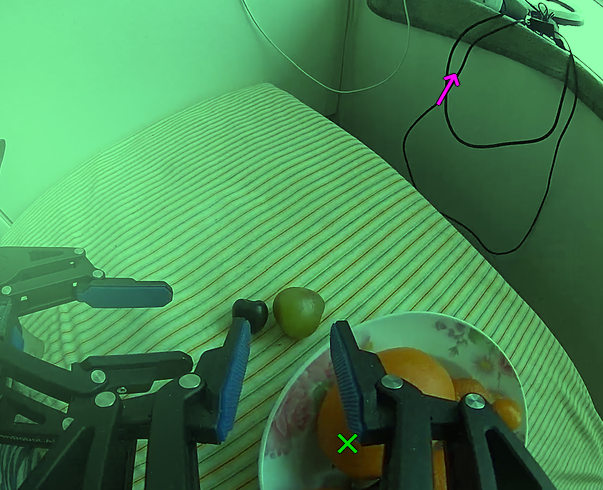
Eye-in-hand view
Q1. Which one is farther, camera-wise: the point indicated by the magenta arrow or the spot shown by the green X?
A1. Depth comparison of the point indicated by the magenta arrow and the spot shown by the green X: the farther is the point indicated by the magenta arrow.

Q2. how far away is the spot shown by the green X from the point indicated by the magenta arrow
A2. The direct distance between the point indicated by the magenta arrow and the spot shown by the green X works out to 39 cm.

